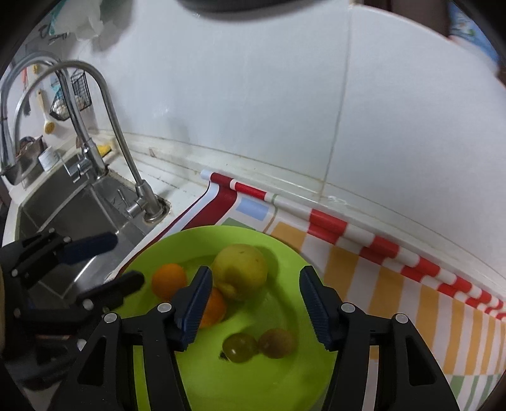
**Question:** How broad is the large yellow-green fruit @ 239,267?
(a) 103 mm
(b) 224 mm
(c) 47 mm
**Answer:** c

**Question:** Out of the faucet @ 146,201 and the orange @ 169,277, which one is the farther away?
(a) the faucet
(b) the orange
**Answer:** a

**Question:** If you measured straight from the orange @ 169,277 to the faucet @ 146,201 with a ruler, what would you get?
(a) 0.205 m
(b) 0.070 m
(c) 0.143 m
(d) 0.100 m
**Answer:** c

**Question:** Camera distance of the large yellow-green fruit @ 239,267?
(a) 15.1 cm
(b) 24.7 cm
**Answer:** a

